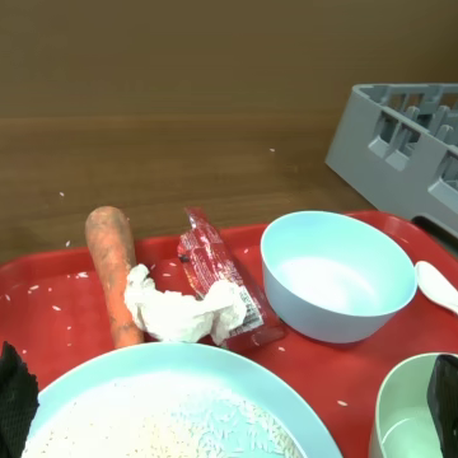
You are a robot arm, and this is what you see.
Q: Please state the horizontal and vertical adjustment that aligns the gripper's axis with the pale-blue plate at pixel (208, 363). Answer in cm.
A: Left: 1.5 cm, then down: 11.7 cm
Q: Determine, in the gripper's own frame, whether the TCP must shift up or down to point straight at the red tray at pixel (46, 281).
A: Down
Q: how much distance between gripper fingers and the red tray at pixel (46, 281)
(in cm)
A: 26.4 cm
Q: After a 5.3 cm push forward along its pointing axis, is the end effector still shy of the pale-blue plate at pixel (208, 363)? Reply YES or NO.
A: YES
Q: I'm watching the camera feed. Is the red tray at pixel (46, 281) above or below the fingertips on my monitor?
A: Above
